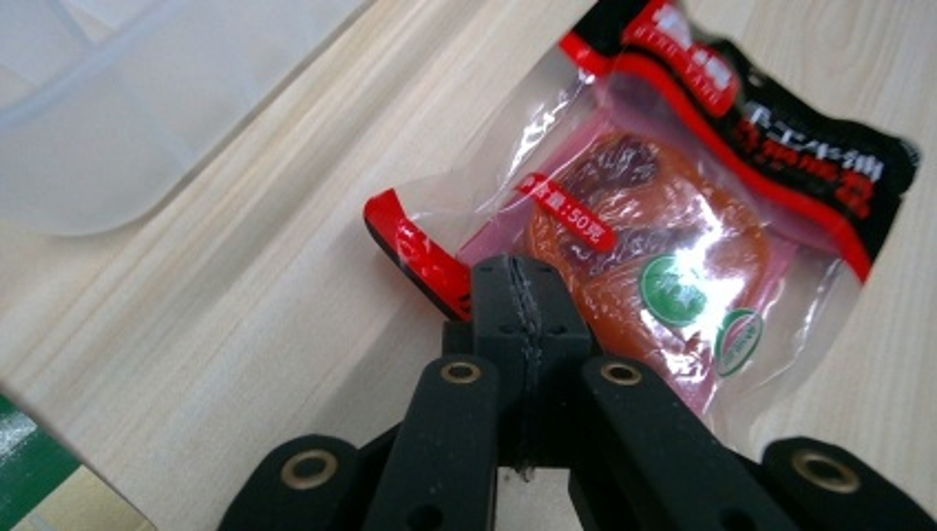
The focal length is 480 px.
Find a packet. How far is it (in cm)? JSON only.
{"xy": [703, 200], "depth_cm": 11.2}
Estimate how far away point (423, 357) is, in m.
0.123
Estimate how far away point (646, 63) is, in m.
0.143
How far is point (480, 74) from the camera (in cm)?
16.1
